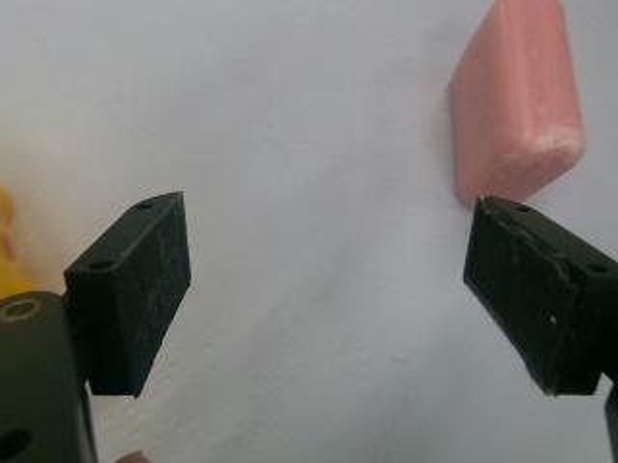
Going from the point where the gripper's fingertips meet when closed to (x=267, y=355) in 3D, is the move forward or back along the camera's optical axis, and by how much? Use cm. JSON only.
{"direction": "forward", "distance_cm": 6.2}

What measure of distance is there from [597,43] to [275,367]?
0.241 m

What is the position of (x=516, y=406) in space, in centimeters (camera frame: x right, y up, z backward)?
(8.3, -7.0, -16.9)

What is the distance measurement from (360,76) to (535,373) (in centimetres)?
17.2

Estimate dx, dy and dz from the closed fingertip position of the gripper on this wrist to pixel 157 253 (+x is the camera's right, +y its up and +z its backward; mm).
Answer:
(-35, -9, 19)

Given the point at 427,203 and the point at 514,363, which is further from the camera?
the point at 427,203

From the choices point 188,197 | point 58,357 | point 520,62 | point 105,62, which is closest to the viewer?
point 58,357

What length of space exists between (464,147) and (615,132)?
0.296 ft

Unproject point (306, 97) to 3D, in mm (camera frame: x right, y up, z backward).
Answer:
(-2, 67, -210)

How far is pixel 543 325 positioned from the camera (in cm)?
8.1

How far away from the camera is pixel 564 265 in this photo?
0.077 meters

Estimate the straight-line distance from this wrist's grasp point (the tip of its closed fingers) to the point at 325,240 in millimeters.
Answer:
80

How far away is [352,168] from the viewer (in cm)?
19.9

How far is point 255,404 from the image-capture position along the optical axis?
0.164 m

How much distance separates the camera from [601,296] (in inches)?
2.83

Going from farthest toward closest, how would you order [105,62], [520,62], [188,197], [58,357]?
[105,62]
[188,197]
[520,62]
[58,357]

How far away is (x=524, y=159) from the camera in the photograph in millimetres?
150

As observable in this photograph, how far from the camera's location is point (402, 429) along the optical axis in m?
0.163

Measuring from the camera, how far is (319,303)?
7.01 inches

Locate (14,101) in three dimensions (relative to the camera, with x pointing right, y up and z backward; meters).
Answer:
(-0.145, 0.064, -0.201)

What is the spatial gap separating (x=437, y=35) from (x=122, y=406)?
23.4 centimetres

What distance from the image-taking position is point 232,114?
0.205 meters

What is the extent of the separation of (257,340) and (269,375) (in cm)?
1.5

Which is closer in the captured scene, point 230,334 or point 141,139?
point 230,334

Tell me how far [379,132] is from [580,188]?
100mm

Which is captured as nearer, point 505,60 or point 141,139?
point 505,60

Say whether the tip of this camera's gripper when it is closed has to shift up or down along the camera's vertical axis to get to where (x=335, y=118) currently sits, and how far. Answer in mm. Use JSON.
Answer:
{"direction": "up", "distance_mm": 51}
